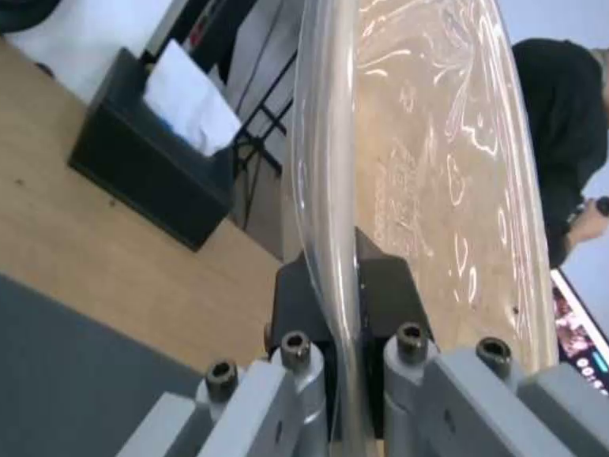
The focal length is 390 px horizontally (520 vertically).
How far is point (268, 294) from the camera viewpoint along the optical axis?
0.68m

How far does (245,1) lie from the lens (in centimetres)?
68.1

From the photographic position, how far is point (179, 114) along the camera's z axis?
55.1 centimetres

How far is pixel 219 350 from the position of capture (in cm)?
52.8

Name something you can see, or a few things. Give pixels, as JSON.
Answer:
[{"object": "beige lidded bowl", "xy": [430, 132]}]

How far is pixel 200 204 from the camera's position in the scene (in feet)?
1.80
